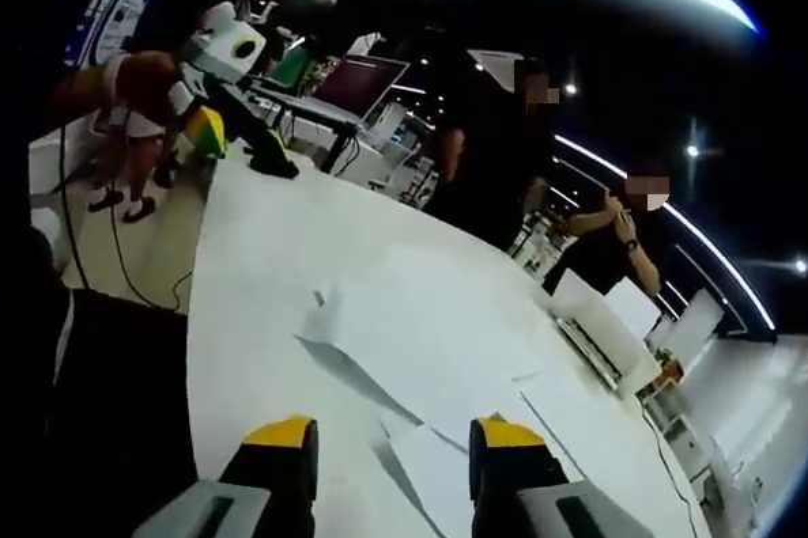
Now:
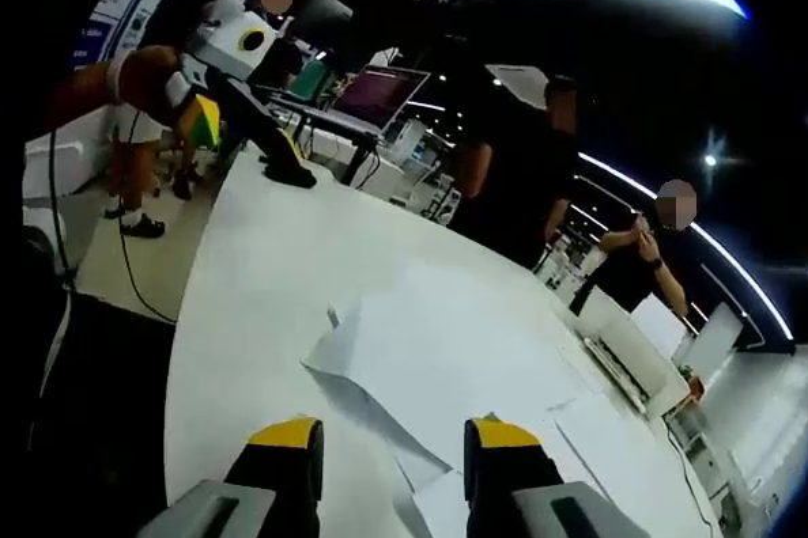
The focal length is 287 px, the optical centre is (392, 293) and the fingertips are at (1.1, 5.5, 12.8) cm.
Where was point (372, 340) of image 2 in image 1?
[356, 317]
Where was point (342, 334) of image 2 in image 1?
[328, 311]
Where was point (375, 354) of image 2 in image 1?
[356, 327]
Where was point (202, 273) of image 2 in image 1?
[202, 267]
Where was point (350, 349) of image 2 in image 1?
[336, 324]
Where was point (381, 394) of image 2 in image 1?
[363, 360]
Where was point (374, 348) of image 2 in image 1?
[356, 322]
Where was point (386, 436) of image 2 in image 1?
[366, 394]
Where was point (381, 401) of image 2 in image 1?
[362, 365]
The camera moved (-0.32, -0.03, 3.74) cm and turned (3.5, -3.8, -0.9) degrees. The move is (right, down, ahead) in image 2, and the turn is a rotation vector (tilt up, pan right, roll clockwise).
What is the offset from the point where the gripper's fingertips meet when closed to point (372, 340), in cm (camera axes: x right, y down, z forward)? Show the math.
Same point in image 1: (356, 317)
Lens distortion: small
Without the rotation = (356, 317) rotated by (-3.5, 3.8, 0.9) degrees = (375, 334)
Disparity in y = 334 - 340 = -6 px, too small to triangulate
Estimated depth ≈ 21.2 cm
Right of the camera = (x - centre x) × depth / focal length = (372 - 392) × 21.2 / 287 = -1.5 cm
Down from the camera = (y - centre y) × depth / focal length = (340 - 293) × 21.2 / 287 = 3.5 cm
From the fingertips = (right, down, depth) - fingertips = (-1.5, 3.5, 21.2) - (1.1, 5.5, 12.8) = (-2.6, -2.0, 8.4) cm
Would the fingertips close on that exact spot? no
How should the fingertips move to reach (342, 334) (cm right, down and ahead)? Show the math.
Same point in image 1: (328, 311)
Lens distortion: small
Without the rotation = (328, 311) rotated by (-3.5, 3.8, 0.9) degrees = (347, 328)
Disparity in y = 328 - 334 = -6 px, too small to triangulate
Estimated depth ≈ 20.4 cm
Right of the camera ≈ -3.7 cm
Down from the camera ≈ 3.0 cm
From the fingertips = (right, down, depth) - fingertips = (-3.7, 3.0, 20.4) - (1.1, 5.5, 12.8) = (-4.8, -2.5, 7.6) cm
Would the fingertips close on that exact spot? no
